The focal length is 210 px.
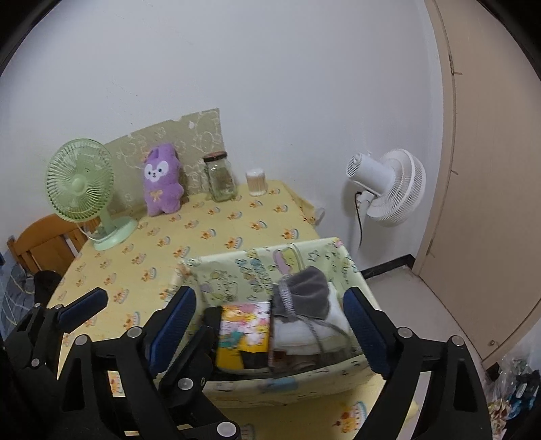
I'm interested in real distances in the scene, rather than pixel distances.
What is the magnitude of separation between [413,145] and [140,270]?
44.69 inches

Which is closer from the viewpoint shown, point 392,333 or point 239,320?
point 392,333

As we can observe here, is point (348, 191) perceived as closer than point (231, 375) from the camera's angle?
No

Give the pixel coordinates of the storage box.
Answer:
[236, 271]

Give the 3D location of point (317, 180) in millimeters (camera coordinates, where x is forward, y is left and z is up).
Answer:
(773, -186, 201)

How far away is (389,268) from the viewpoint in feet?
3.91

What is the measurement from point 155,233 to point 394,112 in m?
0.99

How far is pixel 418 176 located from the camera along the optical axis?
51.2cm

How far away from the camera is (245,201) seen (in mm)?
600

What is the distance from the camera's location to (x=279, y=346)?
0.576 feet

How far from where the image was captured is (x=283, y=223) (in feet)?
1.56

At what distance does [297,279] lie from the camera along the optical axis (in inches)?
7.56

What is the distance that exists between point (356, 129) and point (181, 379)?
85.3cm

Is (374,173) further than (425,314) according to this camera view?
No

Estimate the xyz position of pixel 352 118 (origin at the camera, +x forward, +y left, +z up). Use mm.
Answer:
(655, -314, 431)

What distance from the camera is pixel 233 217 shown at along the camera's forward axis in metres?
0.53

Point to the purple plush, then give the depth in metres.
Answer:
(162, 184), 0.561 metres

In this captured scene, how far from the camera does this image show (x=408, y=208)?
54.1 centimetres

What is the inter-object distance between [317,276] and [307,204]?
25.12 inches
